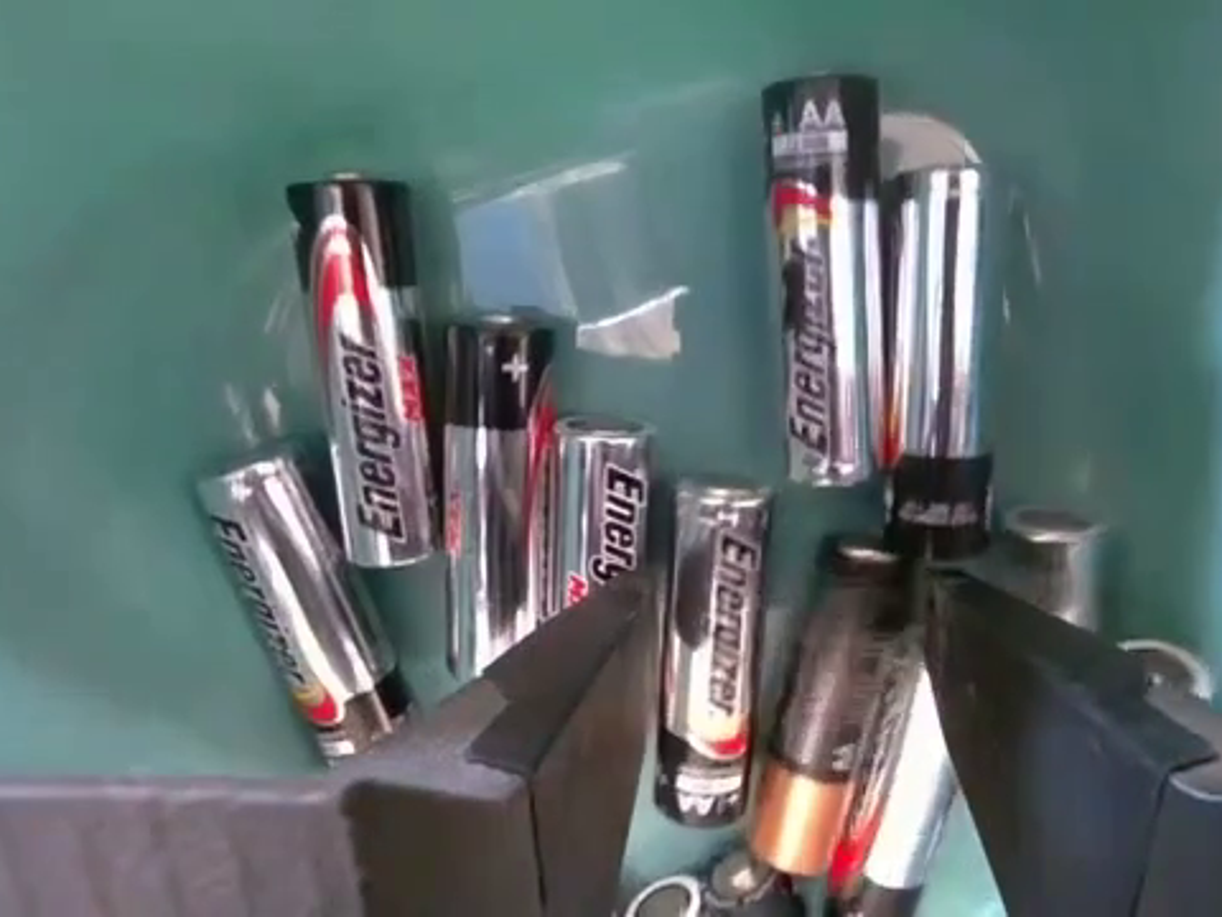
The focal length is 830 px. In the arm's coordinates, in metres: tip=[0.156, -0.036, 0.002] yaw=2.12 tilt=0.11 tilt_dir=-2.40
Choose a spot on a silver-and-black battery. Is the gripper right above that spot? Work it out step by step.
Silver-and-black battery: pixel (502, 345)
Going straight down, the gripper lands at: (802, 609)
Error right in the image ~ -0.036 m
Error up in the image ~ 0.035 m
Image right, in the arm's axes = (cos(yaw), sin(yaw)) = (cos(2.12), sin(2.12)) = (-0.522, 0.853)
Image up, in the arm's axes = (-sin(yaw), cos(yaw)) = (-0.853, -0.522)
Move = error right * image right + error up * image up = -0.036 * (-0.522, 0.853) + 0.035 * (-0.853, -0.522) = (-0.011, -0.049) m
Target = tip + move = (0.156, -0.036) + (-0.011, -0.049) = (0.145, -0.085) m
Length of the move = sqrt((-0.011)**2 + (-0.049)**2) = 0.050 m
Lined up (within 0.02 m)? 0.050 >= 0.02, so no
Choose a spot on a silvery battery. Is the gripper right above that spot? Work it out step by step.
Silvery battery: pixel (818, 105)
Going straight down, the gripper lands at: (802, 609)
Error right in the image ~ 0.001 m
Error up in the image ~ 0.061 m
Image right, in the arm's axes = (cos(yaw), sin(yaw)) = (cos(2.12), sin(2.12)) = (-0.522, 0.853)
Image up, in the arm's axes = (-sin(yaw), cos(yaw)) = (-0.853, -0.522)
Move = error right * image right + error up * image up = 0.001 * (-0.522, 0.853) + 0.061 * (-0.853, -0.522) = (-0.053, -0.031) m
Target = tip + move = (0.156, -0.036) + (-0.053, -0.031) = (0.103, -0.067) m
Length of the move = sqrt((-0.053)**2 + (-0.031)**2) = 0.061 m
Lined up (within 0.02 m)? 0.061 >= 0.02, so no
